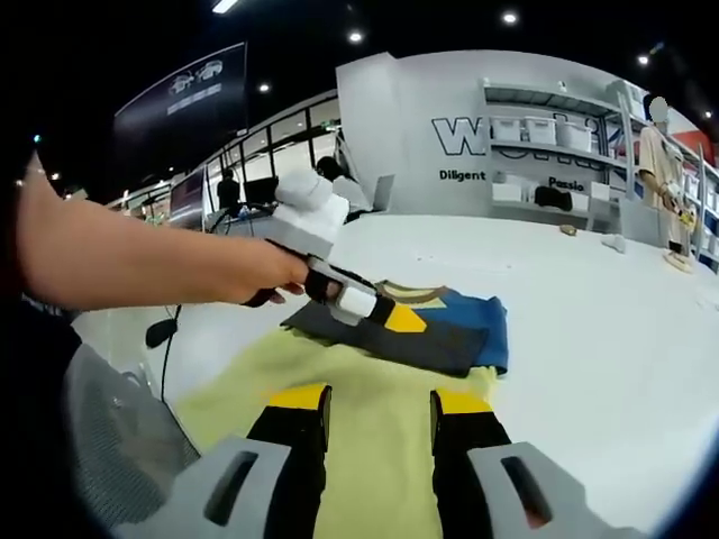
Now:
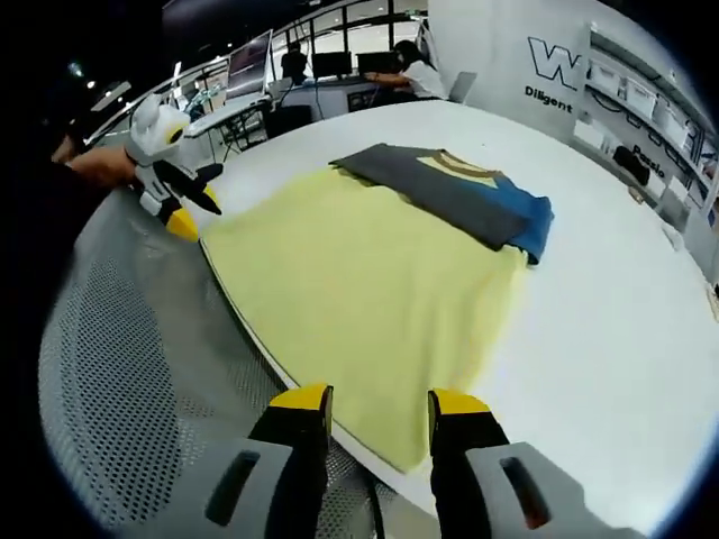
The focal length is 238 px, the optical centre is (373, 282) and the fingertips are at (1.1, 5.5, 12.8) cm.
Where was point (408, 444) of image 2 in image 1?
out of view
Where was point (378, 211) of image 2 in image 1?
[344, 374]
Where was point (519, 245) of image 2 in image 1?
[485, 363]
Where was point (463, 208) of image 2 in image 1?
[422, 345]
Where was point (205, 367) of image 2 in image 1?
out of view
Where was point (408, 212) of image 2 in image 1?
[372, 367]
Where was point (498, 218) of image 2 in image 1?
[456, 342]
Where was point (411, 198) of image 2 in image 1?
[371, 351]
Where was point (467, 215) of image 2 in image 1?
[428, 351]
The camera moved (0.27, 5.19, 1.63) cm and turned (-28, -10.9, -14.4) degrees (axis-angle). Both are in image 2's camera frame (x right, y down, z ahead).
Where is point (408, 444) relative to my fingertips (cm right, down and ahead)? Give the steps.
In image 1: out of view, so can't triangulate
Depth by eye: about 13.4 cm
Right of the camera: about 2.4 cm
Down from the camera: about 11.2 cm
Offset = (right, down, depth) - fingertips = (2.4, 11.2, 13.4) - (1.1, 5.5, 12.8) = (1.3, 5.7, 0.6) cm
Between the fingers? no
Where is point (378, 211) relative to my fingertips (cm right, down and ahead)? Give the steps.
In image 1: (344, 374)
Lens distortion: too large to triangulate
Depth by eye: about 28.5 cm
Right of the camera: about 0.6 cm
Down from the camera: about -8.7 cm
Offset = (right, down, depth) - fingertips = (0.6, -8.7, 28.5) - (1.1, 5.5, 12.8) = (-0.5, -14.2, 15.7) cm
Between the fingers? no
